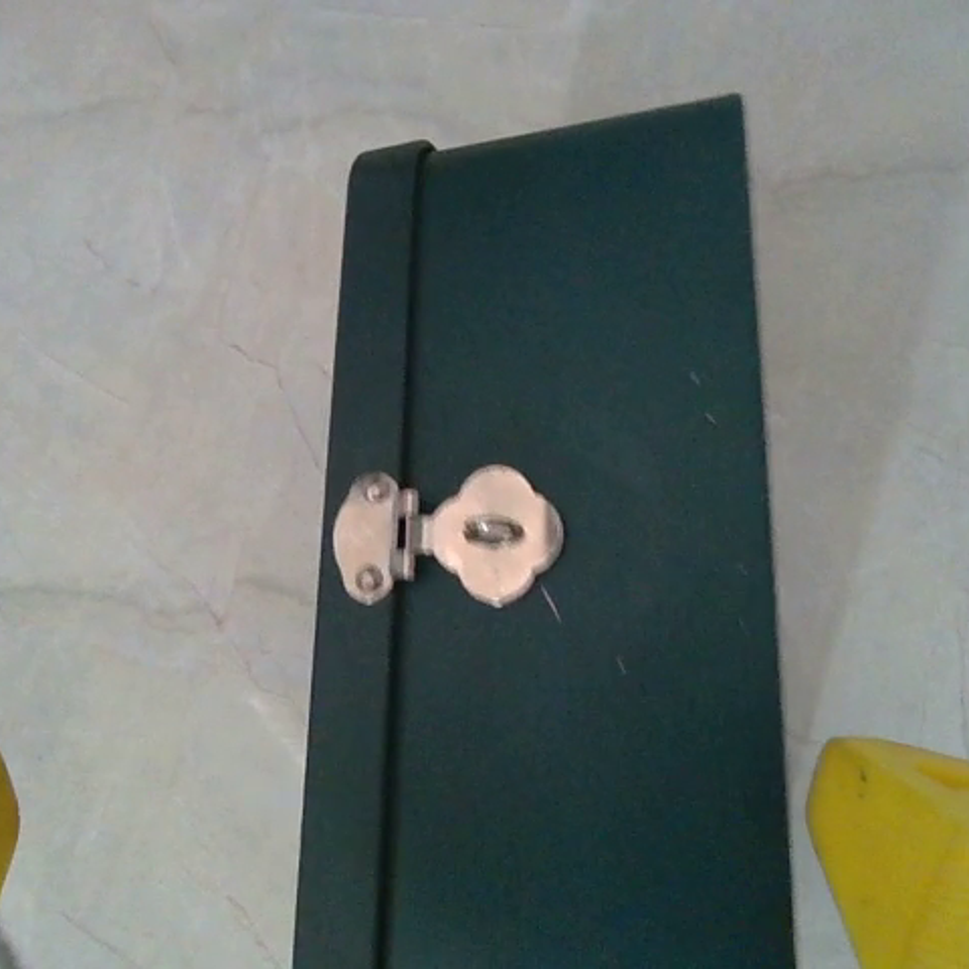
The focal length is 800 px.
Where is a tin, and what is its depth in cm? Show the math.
Location: (568, 667)
Endpoints: (321, 532), (770, 532)
Apparent size = 770 - 321 = 449 px
Actual size ≈ 7.6 cm
Distance from the camera = focal length × actual size / apparent size = 800 × 7.6 / 449 = 13.5 cm
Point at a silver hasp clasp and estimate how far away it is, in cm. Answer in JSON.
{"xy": [451, 537], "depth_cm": 13.6}
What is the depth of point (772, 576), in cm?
12.0
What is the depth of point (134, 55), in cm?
40.3
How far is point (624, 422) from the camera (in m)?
0.13
